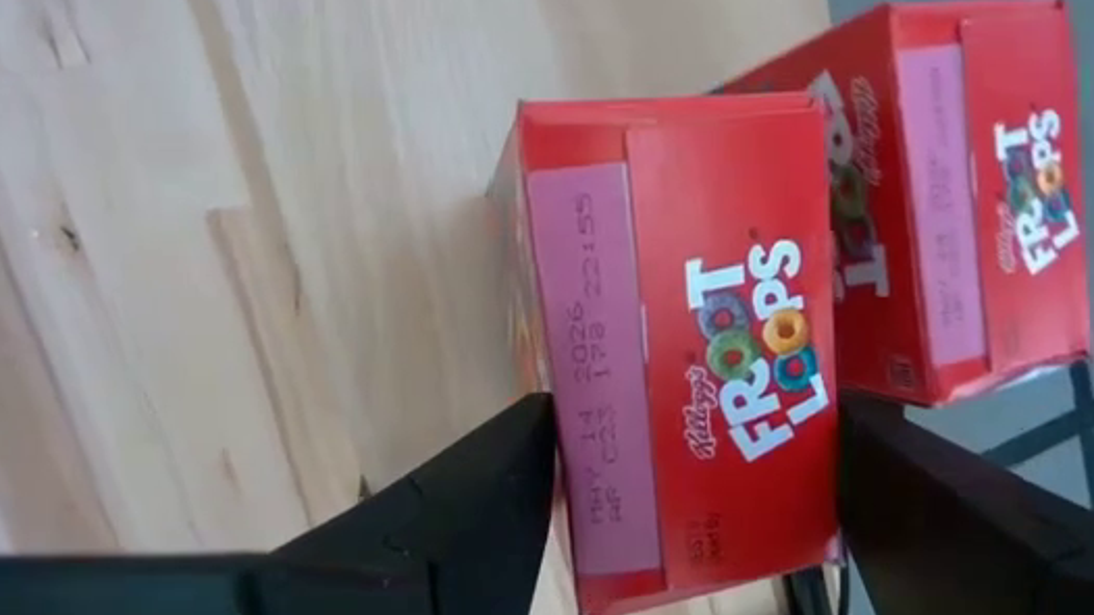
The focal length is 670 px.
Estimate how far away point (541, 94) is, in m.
0.212
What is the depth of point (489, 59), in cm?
20.6
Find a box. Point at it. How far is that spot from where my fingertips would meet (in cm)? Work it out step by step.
Where the fingertips would meet: pixel (696, 424), depth ≈ 10.9 cm
Box: pixel (941, 79), depth ≈ 11.4 cm
Forward = object depth - fingertip depth = 11.4 - 10.9 = 0.5 cm
Right of the fingertips ≈ 4.2 cm
Down from the fingertips ≈ -5.8 cm
Distance = √(forward² + right² + down²) = √(0.5² + 4.2² + (-5.8)²) = 7.2 cm
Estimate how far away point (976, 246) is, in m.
0.119
